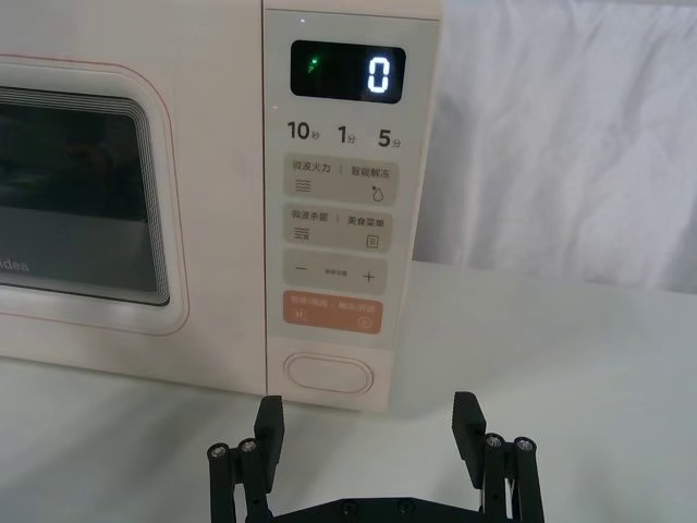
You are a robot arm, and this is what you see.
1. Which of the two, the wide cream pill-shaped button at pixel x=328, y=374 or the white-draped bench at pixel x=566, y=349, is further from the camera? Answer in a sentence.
It would be the white-draped bench.
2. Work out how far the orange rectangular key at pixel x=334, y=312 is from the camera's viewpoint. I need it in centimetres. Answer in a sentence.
That's 25.1 cm.
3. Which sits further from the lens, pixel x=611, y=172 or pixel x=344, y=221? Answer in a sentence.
That's pixel x=611, y=172.
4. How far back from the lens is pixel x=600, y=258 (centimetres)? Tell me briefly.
57.7 cm from the camera.
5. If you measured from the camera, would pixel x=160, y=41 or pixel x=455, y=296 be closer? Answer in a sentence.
Pixel x=160, y=41 is closer to the camera.
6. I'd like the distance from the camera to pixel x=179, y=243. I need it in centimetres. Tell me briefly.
Estimated at 24.8 cm.
